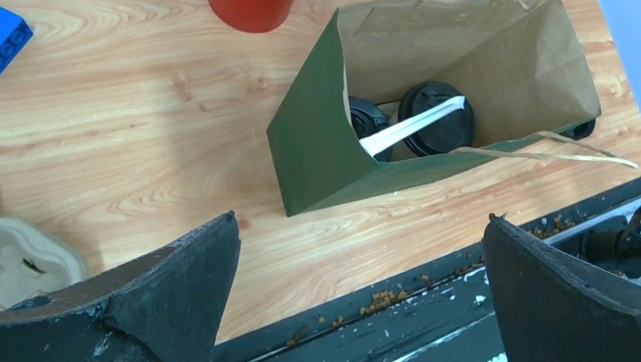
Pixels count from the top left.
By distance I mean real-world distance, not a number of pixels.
Q1. Let me check the distance from the spot at (420, 187) to the spot at (75, 219).
A1. I get 39.8 cm.

Q2. Work out how far the spot at (296, 117) is from the camera's viewpoint.
A2. The spot at (296, 117) sits about 38.0 cm away.

Q3. Checking: how far is the spot at (398, 76) from my camera right now?
A3. The camera is 43.0 cm from the spot at (398, 76).

Q4. I'd like to know the distance between the spot at (86, 340) and the spot at (175, 105).
A4. Somewhere around 45.9 cm.

Q5. Find the distance between the spot at (398, 76) and the spot at (296, 117).
A5. About 12.3 cm.

